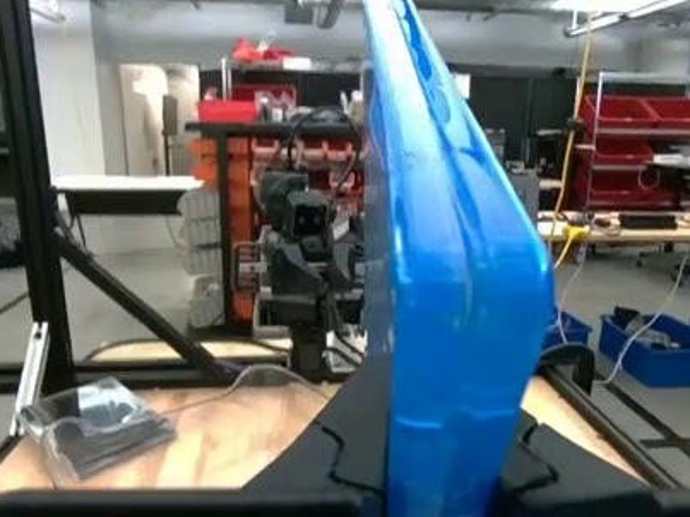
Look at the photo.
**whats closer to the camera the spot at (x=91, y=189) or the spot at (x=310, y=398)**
the spot at (x=310, y=398)

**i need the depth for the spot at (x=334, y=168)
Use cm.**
about 223 centimeters

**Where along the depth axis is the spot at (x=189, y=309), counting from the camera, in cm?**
about 282 centimeters

